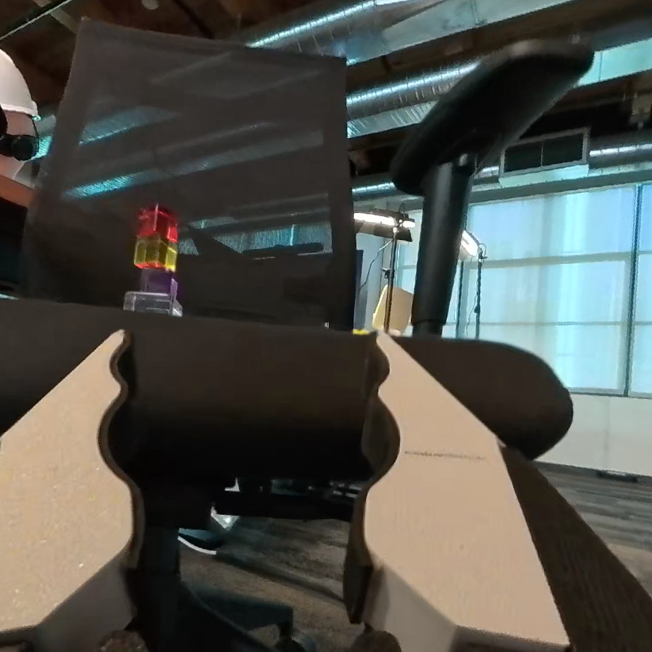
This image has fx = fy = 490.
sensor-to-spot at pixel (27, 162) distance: 0.95 meters
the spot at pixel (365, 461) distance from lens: 0.22 meters
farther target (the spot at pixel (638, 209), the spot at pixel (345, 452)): The spot at pixel (638, 209)
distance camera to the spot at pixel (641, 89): 4.48 meters
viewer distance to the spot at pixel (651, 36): 3.45 meters
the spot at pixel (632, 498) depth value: 3.49 meters
